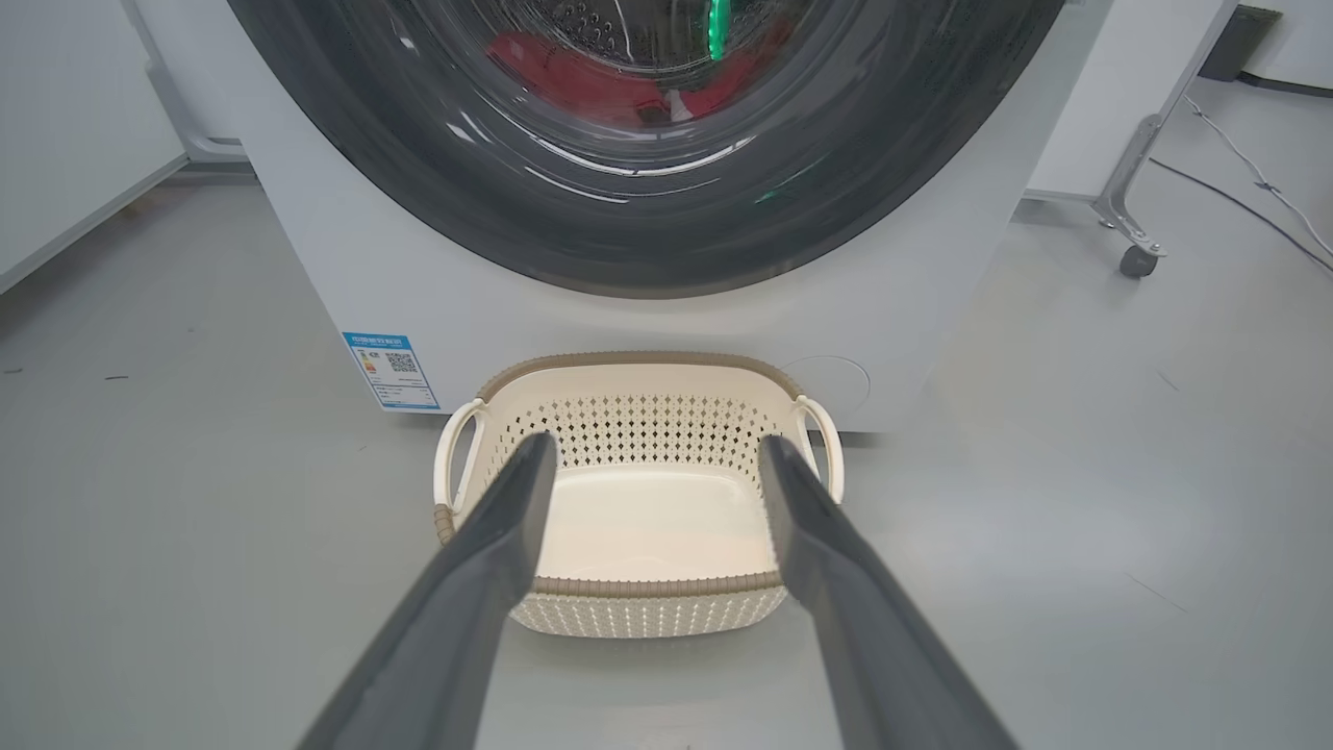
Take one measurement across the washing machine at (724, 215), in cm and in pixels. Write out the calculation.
True size ≈ 58.2 cm
Endpoints: (277, 215), (1009, 215)
Size in the image = 1009 - 277 = 732 px
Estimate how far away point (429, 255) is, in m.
0.43
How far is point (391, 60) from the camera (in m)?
0.32
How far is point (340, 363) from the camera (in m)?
0.67
